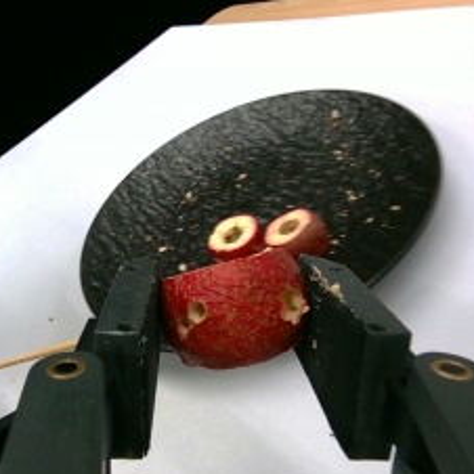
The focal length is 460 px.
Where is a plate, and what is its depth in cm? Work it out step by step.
Location: (334, 158)
Edge pixels: (100, 213), (440, 175)
Size in the image = √((440 − 100)² + (213 − 175)²) = 342 px
Physical size ≈ 20.6 cm
Depth = focal length × physical size / size in the image = 460 × 20.6 / 342 = 27.7 cm
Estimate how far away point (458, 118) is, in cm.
26.2
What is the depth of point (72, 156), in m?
0.478
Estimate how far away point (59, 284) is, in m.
0.321
